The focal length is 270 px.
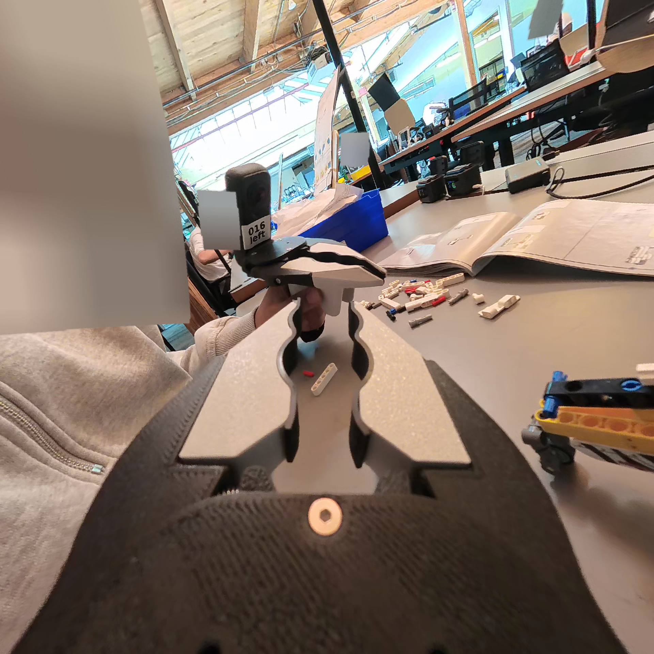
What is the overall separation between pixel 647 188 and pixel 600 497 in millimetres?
382

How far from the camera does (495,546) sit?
0.152 ft

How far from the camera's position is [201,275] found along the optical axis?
2006 mm

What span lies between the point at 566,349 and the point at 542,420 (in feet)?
0.328

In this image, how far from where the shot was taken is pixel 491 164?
2207 millimetres

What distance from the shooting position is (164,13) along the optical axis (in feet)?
10.499

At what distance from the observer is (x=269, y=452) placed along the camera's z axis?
0.225ft

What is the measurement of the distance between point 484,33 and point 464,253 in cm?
748.8

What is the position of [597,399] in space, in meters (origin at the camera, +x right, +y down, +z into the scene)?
(0.103, 0.028, 0.105)

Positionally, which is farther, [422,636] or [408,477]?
[408,477]

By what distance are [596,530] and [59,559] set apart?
26.0 cm

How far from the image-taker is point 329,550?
0.150 ft

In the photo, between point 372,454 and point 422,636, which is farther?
point 372,454

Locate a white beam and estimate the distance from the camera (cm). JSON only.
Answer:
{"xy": [324, 378], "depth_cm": 27.6}

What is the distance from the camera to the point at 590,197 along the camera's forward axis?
0.347m

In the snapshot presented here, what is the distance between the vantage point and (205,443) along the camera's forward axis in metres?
0.066

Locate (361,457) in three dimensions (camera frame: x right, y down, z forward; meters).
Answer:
(0.010, 0.037, 0.079)

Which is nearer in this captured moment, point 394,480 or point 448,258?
point 394,480
